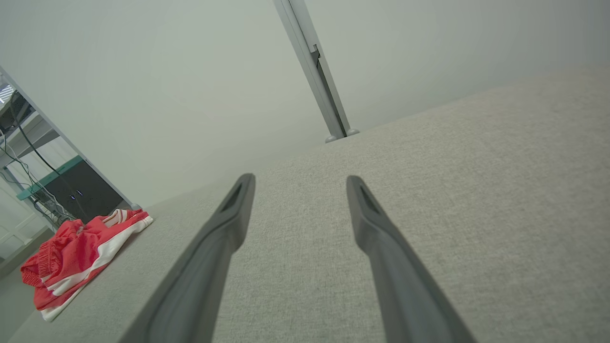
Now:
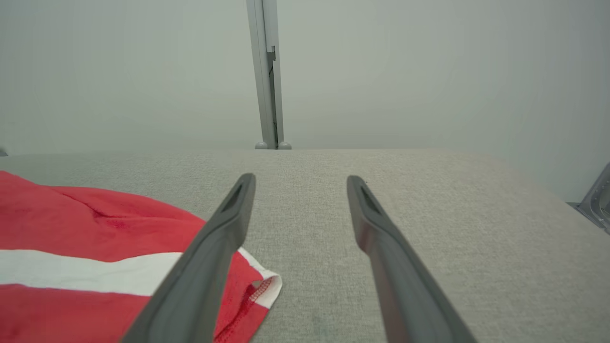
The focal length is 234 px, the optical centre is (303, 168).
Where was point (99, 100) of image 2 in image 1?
[194, 145]
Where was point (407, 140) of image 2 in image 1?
[483, 82]
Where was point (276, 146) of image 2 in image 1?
[345, 135]
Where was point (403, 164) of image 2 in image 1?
[488, 105]
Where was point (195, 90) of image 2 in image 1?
[261, 111]
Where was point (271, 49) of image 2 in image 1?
[314, 48]
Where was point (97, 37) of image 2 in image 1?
[178, 97]
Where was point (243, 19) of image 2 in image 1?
[282, 32]
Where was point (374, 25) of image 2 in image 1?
out of view
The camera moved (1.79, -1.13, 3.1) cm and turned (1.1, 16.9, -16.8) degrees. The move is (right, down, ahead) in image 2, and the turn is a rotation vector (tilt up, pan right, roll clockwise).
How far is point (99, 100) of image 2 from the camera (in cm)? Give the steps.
In image 1: (194, 145)
Lens distortion: too large to triangulate
Estimated depth ≈ 65.5 cm
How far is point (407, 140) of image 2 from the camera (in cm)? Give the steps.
In image 1: (483, 82)
Lens distortion: small
With the camera's turn undone = (483, 82) rotated by (-1.1, -16.9, 16.8) degrees = (404, 138)
Disparity in x = 404 - 407 = -3 px, too small to triangulate
Estimated depth ≈ 66.6 cm
